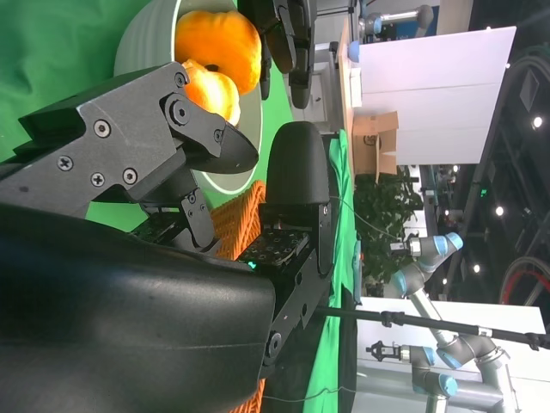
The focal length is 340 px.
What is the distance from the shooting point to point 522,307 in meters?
1.826

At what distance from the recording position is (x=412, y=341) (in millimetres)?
1759

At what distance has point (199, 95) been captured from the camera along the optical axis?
0.911 ft

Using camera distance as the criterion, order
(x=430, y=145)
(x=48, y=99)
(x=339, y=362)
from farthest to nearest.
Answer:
(x=430, y=145)
(x=339, y=362)
(x=48, y=99)

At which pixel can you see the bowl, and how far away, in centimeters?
(142, 34), 26.0 centimeters

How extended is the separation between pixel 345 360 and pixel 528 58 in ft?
14.011

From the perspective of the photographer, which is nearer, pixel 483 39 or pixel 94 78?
pixel 94 78

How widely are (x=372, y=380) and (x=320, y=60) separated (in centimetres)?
186.0

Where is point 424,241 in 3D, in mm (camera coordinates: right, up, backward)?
(563, -138, -1290)

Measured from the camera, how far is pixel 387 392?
60.36 inches

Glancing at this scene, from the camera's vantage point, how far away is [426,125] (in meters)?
2.572

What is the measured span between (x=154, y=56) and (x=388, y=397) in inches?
68.57

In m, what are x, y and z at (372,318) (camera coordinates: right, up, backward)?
(0.255, -0.311, -0.915)

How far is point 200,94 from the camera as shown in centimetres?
27.8

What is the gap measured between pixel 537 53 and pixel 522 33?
1.545 feet

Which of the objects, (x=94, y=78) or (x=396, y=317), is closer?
(x=94, y=78)

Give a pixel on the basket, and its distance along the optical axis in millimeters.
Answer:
[237, 216], 401 millimeters

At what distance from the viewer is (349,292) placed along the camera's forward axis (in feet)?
4.244

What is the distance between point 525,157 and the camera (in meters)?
4.420
